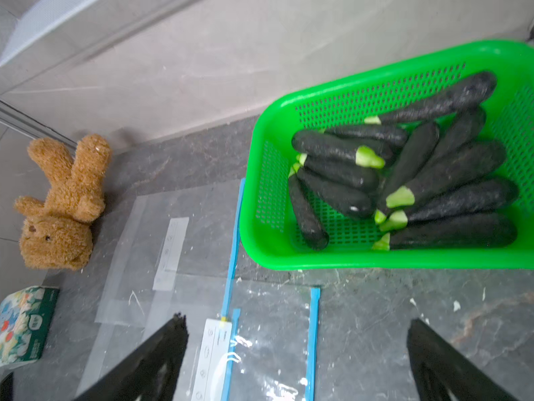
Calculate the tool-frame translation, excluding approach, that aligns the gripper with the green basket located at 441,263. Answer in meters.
0.134 m to the right, then 0.058 m down
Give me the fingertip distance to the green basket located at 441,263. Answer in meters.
0.180 m
